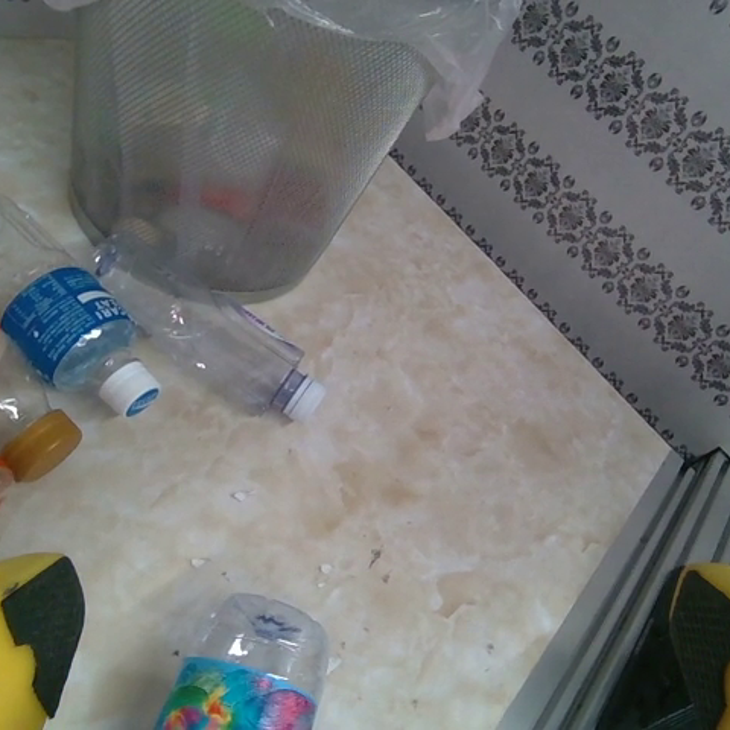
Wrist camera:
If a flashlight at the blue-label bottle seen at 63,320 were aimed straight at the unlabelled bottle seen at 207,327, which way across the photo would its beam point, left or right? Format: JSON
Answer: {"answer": "right"}
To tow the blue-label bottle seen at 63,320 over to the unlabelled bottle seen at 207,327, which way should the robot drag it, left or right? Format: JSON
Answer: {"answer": "right"}
